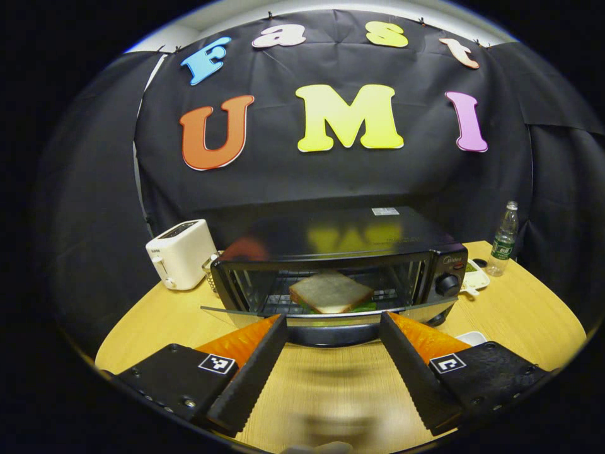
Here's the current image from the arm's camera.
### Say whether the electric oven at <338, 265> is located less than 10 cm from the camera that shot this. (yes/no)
No

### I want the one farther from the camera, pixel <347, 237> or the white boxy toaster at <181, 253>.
white boxy toaster at <181, 253>

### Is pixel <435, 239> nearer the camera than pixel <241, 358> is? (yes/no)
No

